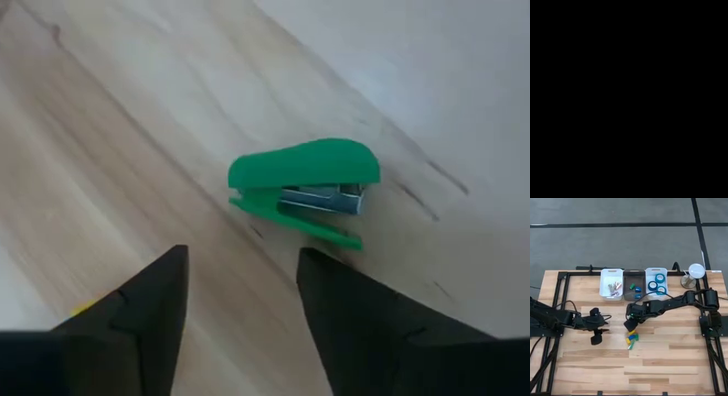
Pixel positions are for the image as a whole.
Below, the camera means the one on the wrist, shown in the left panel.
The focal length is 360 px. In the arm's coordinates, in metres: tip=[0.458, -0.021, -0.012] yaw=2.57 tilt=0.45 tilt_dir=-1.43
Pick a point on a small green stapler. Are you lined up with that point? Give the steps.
Small green stapler: at (305, 192)
Going straight down, the gripper lands at: (247, 260)
Error right in the picture ≈ 0.017 m
Error up in the picture ≈ 0.020 m
Picture right, in the arm's axes = (cos(yaw), sin(yaw)) = (cos(2.57), sin(2.57)) = (-0.841, 0.541)
Picture up, in the arm's axes = (-sin(yaw), cos(yaw)) = (-0.541, -0.841)
Move = error right · picture right + error up · picture up = 0.017 · (-0.841, 0.541) + 0.020 · (-0.541, -0.841) = (-0.025, -0.008) m
New position = tip + move = (0.458, -0.021) + (-0.025, -0.008) = (0.433, -0.029) m
Length of the move = √((-0.025)² + (-0.008)²) = 0.026 m
Lined up (within 0.02 m)? 0.026 ≥ 0.02, so no
